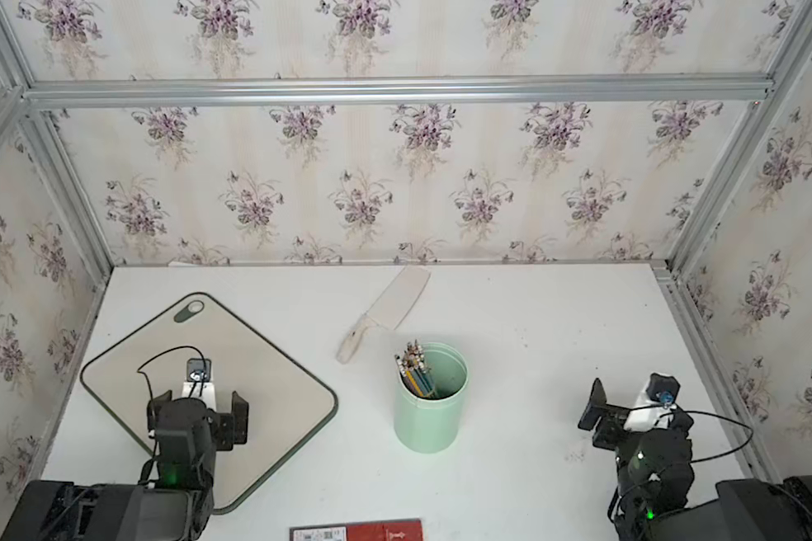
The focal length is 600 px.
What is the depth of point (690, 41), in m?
0.935
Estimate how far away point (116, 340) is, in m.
1.105
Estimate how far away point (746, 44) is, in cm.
93.9
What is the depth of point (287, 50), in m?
0.951
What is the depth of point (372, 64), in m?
0.971
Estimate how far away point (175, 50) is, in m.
0.942
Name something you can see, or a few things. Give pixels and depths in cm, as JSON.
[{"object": "mint green pencil cup", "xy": [424, 425], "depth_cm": 88.8}, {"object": "white speckled cleaver knife", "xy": [389, 310], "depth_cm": 116.2}, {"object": "beige green-rimmed cutting board", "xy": [286, 406], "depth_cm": 100.7}, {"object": "coloured pencils bundle", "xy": [419, 378], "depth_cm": 86.2}]
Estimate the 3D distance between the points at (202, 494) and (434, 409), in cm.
34.0
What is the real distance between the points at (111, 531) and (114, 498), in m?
0.028
